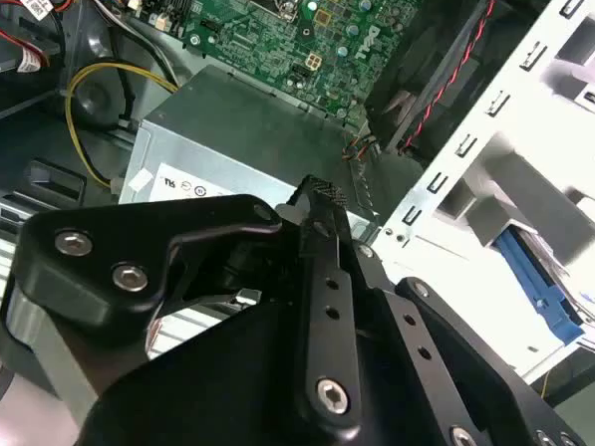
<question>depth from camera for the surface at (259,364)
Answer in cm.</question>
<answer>Approx. 7.5cm.</answer>
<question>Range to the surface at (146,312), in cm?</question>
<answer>Approx. 7.0cm.</answer>
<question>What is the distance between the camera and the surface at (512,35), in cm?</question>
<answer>Approx. 16.8cm.</answer>
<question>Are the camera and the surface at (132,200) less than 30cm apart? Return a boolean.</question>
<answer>True</answer>
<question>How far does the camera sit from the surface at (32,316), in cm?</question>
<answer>Approx. 7.2cm.</answer>
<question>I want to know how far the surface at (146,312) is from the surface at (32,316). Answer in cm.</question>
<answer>Approx. 2.3cm.</answer>
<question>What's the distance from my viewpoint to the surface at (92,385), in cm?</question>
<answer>Approx. 6.3cm.</answer>
